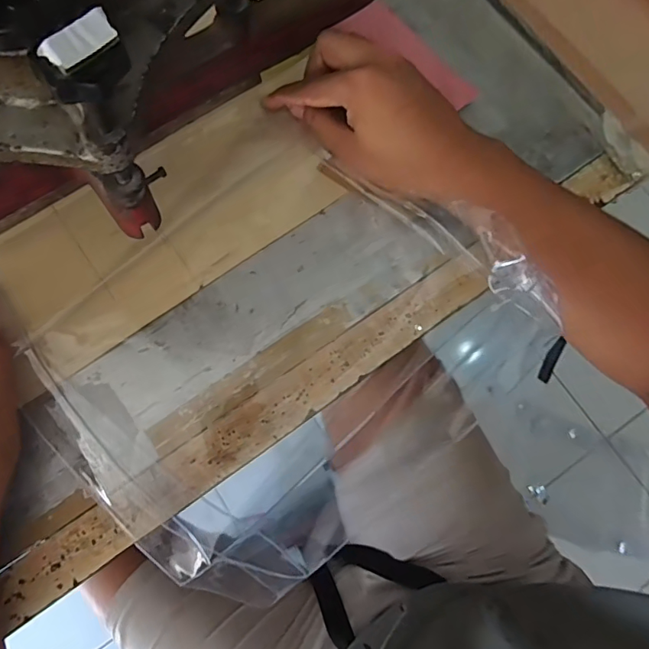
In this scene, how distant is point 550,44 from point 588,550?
1247 millimetres

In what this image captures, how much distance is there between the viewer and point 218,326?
0.333m

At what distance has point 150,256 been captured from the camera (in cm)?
33.4

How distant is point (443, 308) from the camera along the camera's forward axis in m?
0.378

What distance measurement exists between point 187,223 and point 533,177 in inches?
9.76

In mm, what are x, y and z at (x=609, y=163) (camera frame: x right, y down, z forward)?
(226, -132, 431)

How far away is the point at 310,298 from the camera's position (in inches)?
13.86

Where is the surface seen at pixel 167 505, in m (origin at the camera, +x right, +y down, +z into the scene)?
(-0.106, 0.120, 0.302)

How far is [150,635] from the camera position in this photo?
0.495m

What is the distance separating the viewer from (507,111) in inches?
16.90

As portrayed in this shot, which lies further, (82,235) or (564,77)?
(564,77)

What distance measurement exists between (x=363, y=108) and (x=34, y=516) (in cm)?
34.3

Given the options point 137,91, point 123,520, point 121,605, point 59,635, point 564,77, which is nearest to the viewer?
point 137,91

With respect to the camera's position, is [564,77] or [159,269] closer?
[159,269]

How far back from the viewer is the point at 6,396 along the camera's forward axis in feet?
0.872

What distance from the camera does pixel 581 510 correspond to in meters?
1.310

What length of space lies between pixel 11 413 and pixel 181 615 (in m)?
0.350

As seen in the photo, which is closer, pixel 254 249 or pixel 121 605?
pixel 254 249

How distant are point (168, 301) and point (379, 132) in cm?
18.7

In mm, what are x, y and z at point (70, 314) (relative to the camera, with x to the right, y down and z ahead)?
(-180, -7, 309)

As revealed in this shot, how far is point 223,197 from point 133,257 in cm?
8.3

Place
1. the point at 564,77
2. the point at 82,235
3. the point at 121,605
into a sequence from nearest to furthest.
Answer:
the point at 82,235 < the point at 564,77 < the point at 121,605

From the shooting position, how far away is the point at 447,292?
37.7 cm
